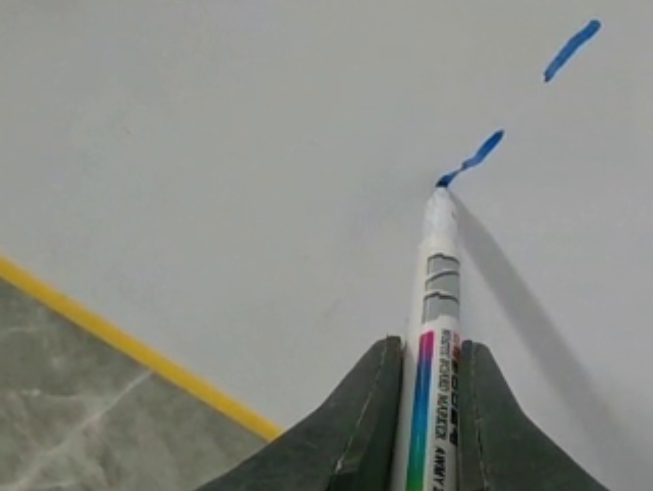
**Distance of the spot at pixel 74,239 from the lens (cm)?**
Depth: 23.6 centimeters.

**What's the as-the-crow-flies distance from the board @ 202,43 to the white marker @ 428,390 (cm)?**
About 11.5 centimeters, straight-line.

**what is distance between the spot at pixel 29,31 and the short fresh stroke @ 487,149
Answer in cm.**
approx 11.9 centimeters

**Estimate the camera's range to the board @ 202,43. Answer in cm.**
20.3 centimeters, roughly.

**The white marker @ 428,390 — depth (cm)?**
Roughly 12.6 centimeters.

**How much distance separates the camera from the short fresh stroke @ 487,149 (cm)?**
Around 19.0 centimeters.

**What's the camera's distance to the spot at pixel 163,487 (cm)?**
Approximately 30.5 centimeters.

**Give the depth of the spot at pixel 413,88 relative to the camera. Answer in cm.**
Approximately 19.0 centimeters.

